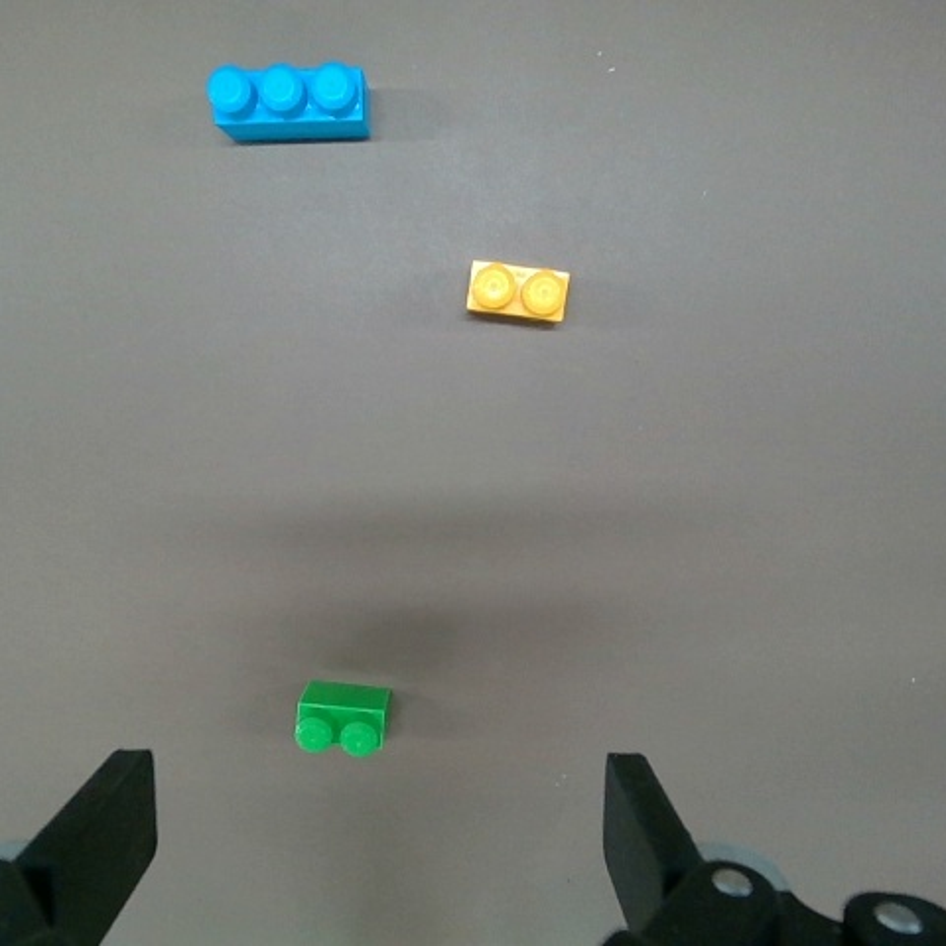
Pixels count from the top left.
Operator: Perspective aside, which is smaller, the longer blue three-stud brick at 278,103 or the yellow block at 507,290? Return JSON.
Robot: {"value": "yellow block"}
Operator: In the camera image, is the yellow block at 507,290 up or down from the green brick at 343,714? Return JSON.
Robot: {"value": "up"}
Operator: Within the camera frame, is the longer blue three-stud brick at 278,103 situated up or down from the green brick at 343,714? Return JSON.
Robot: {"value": "up"}
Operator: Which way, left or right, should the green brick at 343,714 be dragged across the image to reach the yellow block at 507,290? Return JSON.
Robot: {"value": "right"}
